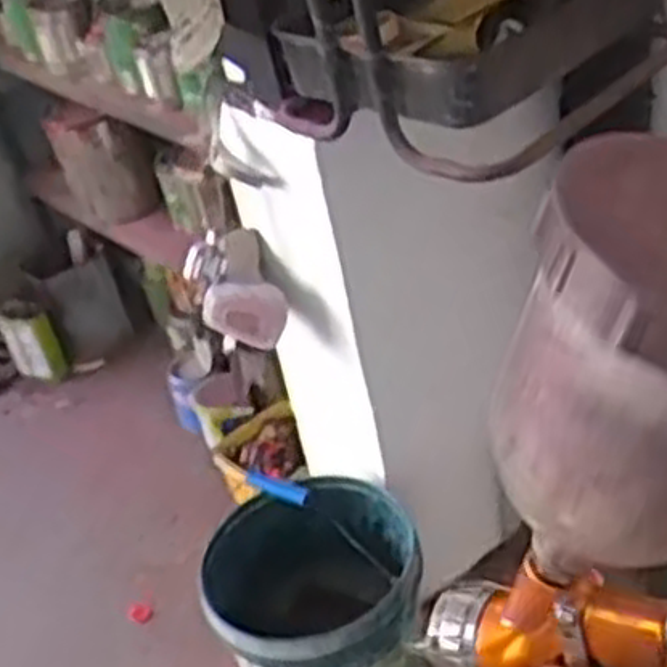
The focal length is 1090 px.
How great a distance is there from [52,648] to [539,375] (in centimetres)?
178.6

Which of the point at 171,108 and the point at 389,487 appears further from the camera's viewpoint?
the point at 171,108

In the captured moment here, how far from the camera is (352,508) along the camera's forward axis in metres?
1.662

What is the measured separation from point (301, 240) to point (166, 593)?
0.800 m

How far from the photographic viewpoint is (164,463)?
2.287m

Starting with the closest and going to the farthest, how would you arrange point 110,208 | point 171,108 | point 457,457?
1. point 457,457
2. point 171,108
3. point 110,208

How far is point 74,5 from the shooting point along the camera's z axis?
2150mm

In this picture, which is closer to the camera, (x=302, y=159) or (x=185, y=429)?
(x=302, y=159)

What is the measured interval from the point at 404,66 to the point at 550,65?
0.214m

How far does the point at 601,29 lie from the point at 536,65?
86 mm

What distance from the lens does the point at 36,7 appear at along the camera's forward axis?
2108mm

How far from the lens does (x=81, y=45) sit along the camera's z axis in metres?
2.052

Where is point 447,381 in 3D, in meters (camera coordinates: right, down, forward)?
(0.166, 0.070, 1.571)

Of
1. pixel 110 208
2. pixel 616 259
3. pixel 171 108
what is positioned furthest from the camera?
pixel 110 208

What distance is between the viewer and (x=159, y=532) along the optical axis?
211.4 cm

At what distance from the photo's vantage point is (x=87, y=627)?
1.964m

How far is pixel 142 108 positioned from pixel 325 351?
59.6 centimetres

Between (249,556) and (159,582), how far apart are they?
0.402 meters

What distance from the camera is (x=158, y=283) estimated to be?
2472mm

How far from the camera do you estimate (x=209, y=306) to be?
61.09 inches

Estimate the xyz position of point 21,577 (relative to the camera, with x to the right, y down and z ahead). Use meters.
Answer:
(-0.580, 0.462, 2.116)

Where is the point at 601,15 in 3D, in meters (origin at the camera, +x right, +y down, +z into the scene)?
(0.295, -0.348, 1.191)

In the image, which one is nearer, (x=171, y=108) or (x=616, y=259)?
(x=616, y=259)
